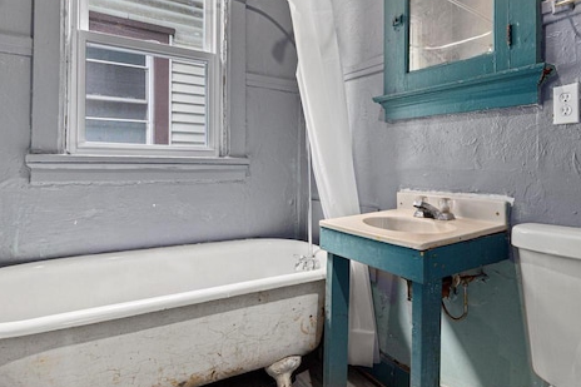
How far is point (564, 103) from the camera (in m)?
1.148
